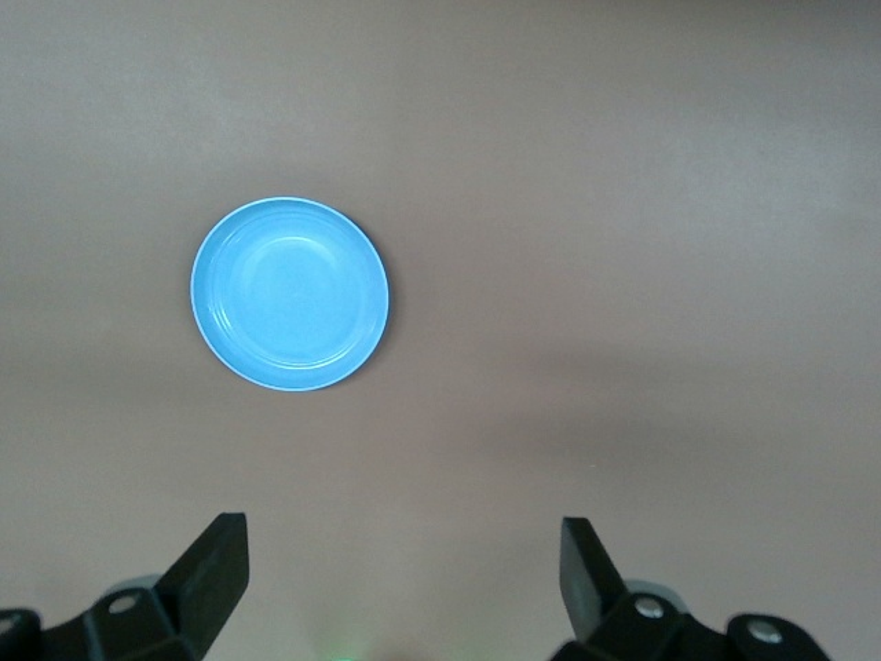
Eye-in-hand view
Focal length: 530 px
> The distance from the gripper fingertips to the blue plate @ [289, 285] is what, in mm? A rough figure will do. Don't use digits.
four hundred twenty-six millimetres
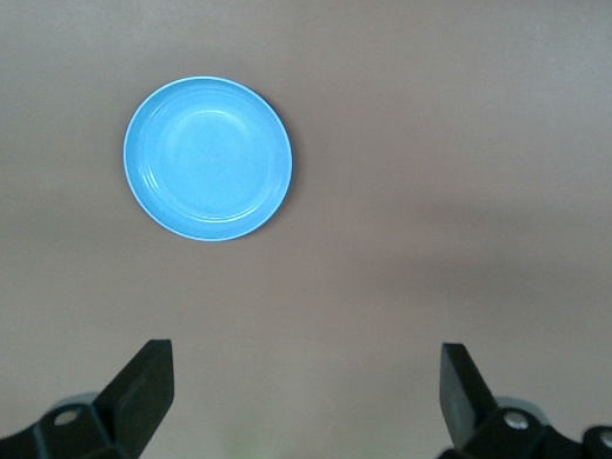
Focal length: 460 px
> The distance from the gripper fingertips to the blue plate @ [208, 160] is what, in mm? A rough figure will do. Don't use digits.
four hundred twenty-five millimetres
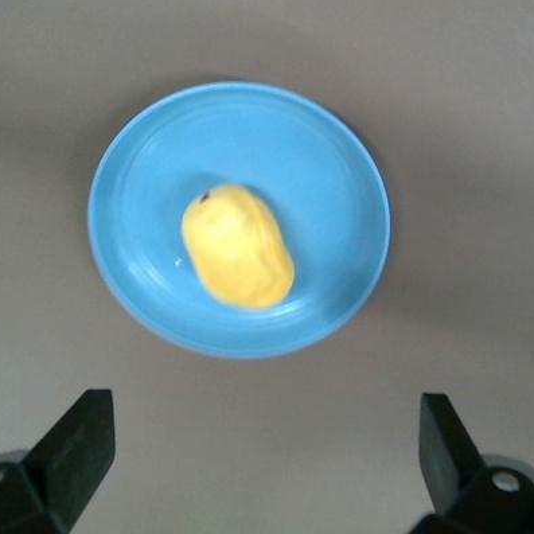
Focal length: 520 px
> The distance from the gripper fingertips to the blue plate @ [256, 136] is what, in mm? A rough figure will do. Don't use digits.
two hundred four millimetres
